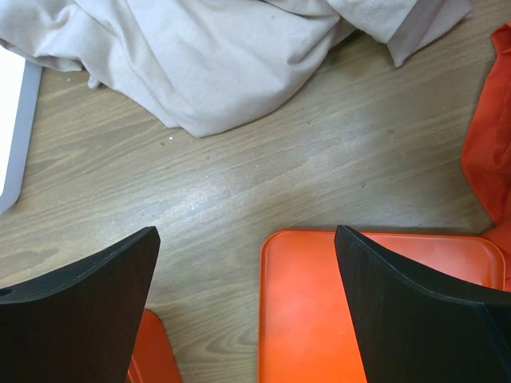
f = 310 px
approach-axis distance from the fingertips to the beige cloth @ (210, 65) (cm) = 14
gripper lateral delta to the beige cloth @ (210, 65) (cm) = left by 3
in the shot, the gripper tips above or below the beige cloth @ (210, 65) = below
